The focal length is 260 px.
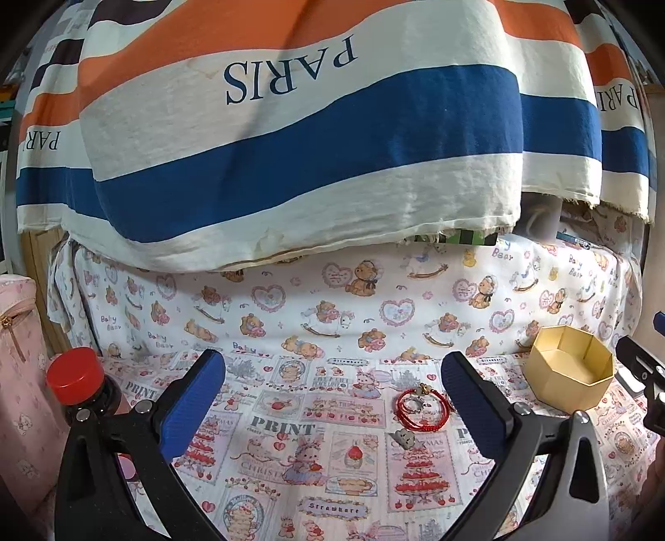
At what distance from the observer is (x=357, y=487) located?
0.129 meters

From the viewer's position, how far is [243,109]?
0.508 feet

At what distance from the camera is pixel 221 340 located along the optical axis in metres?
0.280

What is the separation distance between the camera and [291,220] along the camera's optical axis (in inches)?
6.84

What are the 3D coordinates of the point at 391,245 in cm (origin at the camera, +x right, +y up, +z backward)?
(5.5, 2.9, -22.5)

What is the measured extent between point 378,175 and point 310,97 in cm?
8.9

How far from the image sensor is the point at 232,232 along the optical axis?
7.59 inches

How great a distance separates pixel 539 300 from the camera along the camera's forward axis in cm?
23.3

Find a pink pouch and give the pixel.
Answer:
(21, 375)

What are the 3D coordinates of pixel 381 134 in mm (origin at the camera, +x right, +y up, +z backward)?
(30, 86, -133)

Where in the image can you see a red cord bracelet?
(418, 406)

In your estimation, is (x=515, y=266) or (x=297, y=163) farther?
(x=515, y=266)

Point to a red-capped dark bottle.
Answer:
(81, 385)

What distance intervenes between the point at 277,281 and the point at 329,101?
16.9cm

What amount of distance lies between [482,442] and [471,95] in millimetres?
175

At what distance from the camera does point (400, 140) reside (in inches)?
5.12

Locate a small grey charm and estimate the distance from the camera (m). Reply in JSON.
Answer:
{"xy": [404, 438], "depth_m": 0.164}

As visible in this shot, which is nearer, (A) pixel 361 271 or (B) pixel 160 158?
(B) pixel 160 158

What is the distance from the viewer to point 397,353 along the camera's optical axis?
0.886 ft

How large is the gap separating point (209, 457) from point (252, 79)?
0.290m

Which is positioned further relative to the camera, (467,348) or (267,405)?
(467,348)
